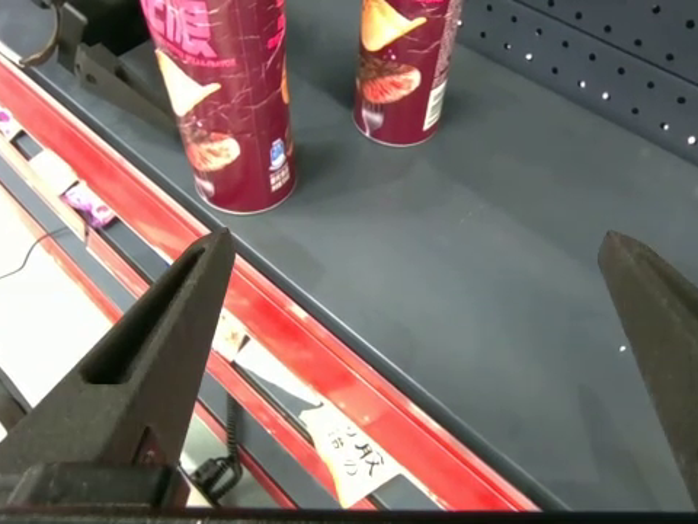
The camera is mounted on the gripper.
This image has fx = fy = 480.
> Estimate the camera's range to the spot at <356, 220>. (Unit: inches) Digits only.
11.8
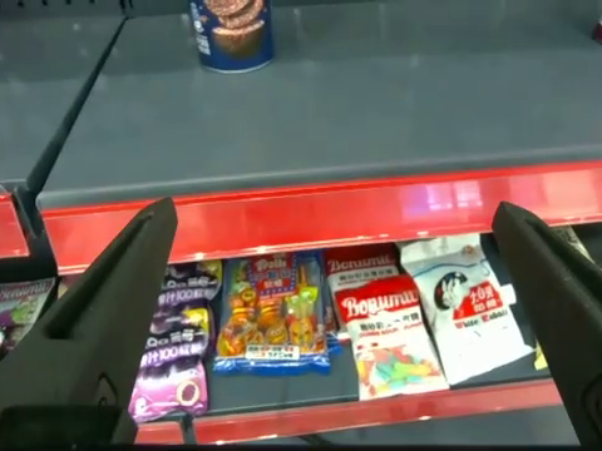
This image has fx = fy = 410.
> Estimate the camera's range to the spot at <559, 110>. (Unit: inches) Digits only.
11.3
